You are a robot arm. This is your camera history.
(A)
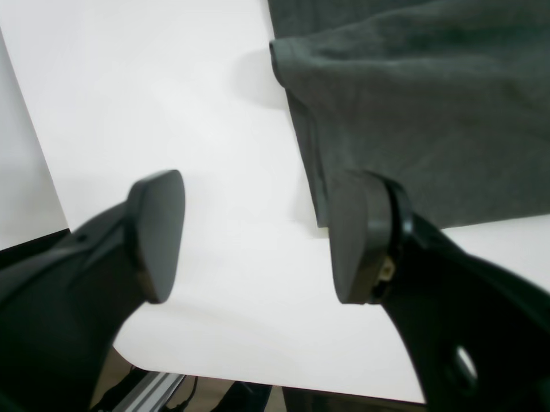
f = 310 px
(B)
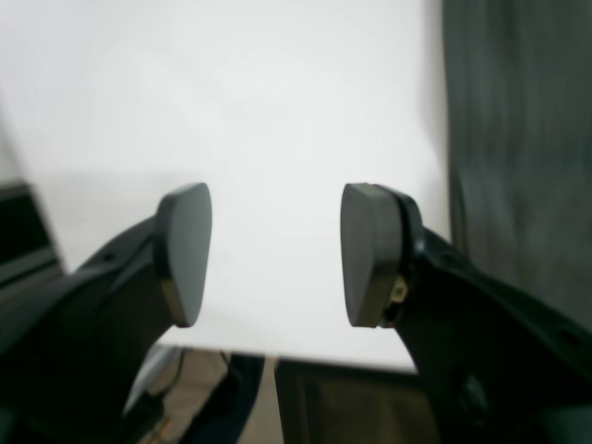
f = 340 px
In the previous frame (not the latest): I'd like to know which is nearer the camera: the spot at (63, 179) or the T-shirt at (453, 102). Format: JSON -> {"answer": "T-shirt at (453, 102)"}
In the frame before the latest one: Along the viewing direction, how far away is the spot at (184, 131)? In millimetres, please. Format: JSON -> {"answer_mm": 252}
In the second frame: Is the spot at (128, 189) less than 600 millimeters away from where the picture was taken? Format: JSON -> {"answer": true}
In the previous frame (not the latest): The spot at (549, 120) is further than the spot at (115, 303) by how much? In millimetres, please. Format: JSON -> {"answer_mm": 81}
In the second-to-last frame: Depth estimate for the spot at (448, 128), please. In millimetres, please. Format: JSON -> {"answer_mm": 177}
